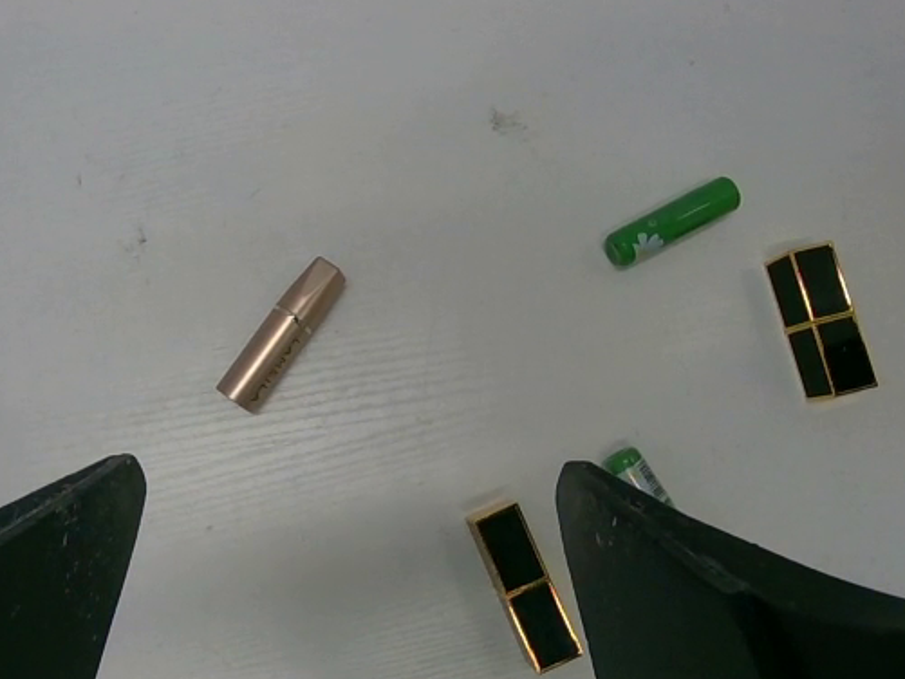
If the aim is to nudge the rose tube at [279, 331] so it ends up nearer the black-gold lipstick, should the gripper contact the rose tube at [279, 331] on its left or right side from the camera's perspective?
left
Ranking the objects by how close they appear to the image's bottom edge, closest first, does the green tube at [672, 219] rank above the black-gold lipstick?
no
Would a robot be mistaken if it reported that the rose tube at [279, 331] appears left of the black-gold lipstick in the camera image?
no
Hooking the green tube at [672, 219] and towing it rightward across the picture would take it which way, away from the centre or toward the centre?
away from the centre
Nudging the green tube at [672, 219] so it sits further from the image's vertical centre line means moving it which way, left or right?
right
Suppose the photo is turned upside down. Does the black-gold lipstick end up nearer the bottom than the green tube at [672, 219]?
no
